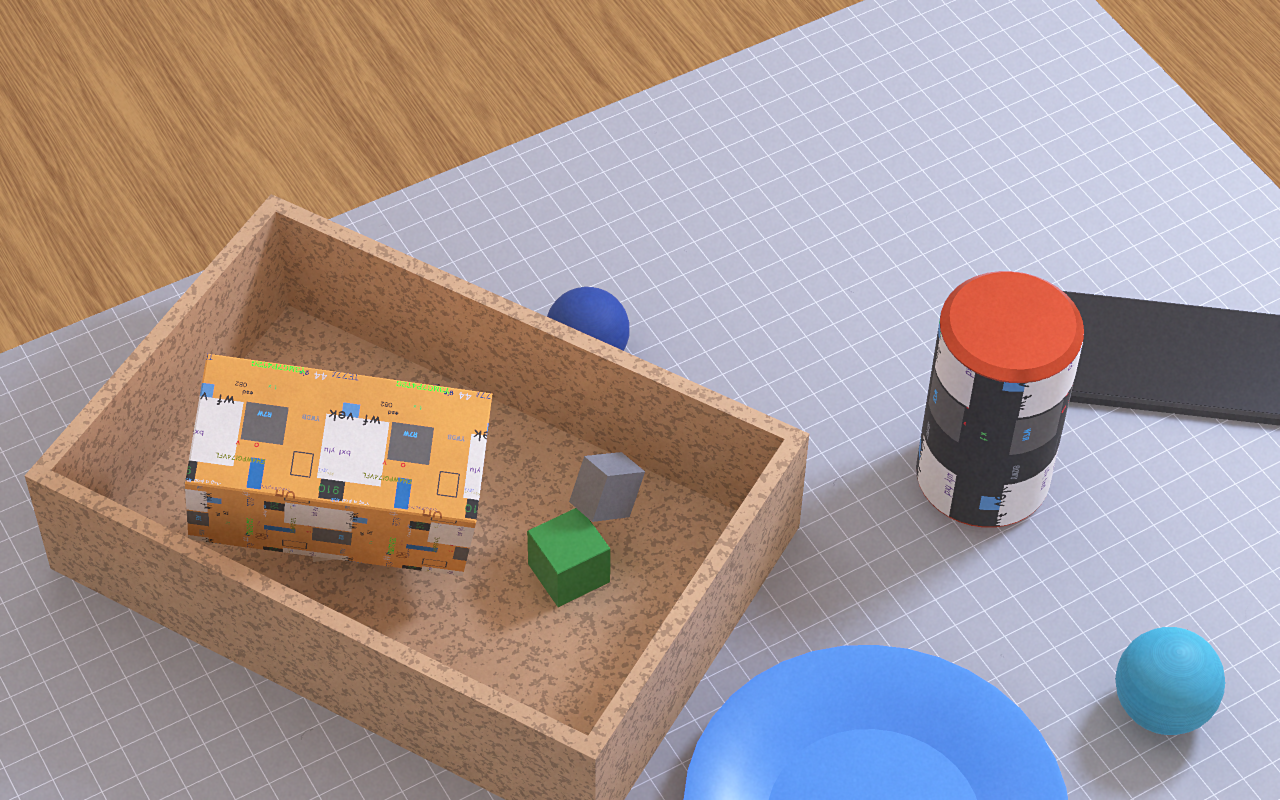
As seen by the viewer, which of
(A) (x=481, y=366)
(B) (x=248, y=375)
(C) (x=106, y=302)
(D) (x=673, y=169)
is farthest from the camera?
(C) (x=106, y=302)

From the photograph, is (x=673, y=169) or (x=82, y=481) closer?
(x=82, y=481)

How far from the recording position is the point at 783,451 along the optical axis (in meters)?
1.24

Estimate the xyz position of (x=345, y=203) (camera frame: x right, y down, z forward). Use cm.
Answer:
(-25.2, -16.8, 229.9)

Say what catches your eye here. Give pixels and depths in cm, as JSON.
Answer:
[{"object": "ball", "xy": [1170, 680], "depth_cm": 120.0}]

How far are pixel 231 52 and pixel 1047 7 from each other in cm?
106.7

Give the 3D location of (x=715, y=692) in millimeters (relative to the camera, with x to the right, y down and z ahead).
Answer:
(35, 136, 1245)

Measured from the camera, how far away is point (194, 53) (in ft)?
7.90

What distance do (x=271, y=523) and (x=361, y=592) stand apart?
79mm

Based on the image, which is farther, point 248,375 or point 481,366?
point 481,366

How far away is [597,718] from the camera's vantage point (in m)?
1.23

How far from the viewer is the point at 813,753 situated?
4.007ft

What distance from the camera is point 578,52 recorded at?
7.924ft

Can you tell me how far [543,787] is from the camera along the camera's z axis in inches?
46.47

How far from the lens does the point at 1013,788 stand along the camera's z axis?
120.4 cm

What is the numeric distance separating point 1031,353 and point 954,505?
11.0 cm

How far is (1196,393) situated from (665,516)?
27.8 cm

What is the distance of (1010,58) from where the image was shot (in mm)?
1504
